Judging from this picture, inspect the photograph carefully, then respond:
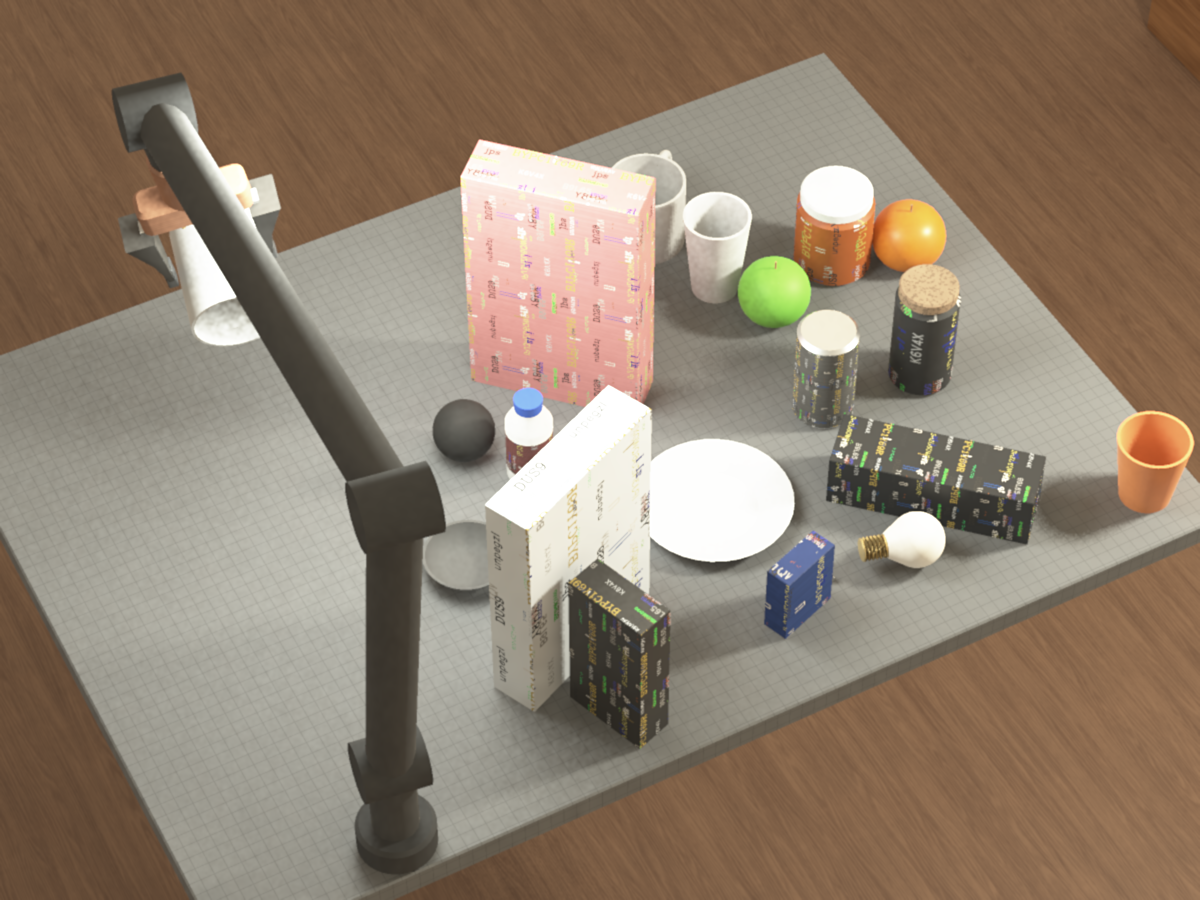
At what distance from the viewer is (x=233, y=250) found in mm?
2654

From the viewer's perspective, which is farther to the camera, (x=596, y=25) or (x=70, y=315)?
(x=596, y=25)

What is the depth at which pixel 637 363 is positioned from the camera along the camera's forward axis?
325.5cm

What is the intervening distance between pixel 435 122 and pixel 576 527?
2083 millimetres

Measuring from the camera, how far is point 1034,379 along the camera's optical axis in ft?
11.016

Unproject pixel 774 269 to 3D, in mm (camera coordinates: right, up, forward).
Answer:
(189, 196, 3367)

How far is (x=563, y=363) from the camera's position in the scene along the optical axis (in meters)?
3.291

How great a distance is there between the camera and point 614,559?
304.9 cm

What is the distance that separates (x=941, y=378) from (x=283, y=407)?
70.7 centimetres

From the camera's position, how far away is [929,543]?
3.146 m

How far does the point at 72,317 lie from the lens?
4.642 meters

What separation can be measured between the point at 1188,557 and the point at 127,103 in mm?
2025

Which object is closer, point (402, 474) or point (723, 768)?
point (402, 474)

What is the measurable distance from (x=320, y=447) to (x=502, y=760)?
0.455 metres

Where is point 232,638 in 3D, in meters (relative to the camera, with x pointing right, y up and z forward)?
(-0.371, -0.190, 3.128)

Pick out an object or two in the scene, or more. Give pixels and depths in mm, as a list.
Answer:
- box [558, 274]: 3192 mm

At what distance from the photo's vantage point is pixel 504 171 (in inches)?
123.40
